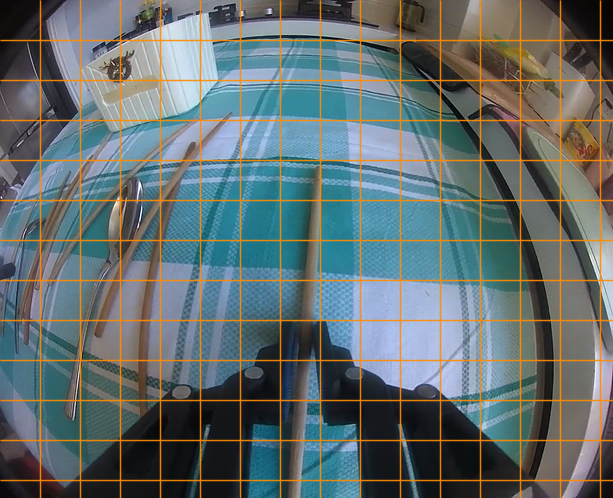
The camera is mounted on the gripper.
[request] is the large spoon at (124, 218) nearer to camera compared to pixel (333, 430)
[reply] Nope.
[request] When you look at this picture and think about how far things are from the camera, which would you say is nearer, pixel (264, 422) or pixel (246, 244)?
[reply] pixel (264, 422)
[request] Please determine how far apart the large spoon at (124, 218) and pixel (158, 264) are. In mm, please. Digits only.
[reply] 49
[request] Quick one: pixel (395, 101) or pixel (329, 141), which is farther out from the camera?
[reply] pixel (395, 101)
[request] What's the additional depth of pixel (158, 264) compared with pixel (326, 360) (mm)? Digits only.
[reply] 58
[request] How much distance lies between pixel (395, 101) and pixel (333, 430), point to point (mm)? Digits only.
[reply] 354
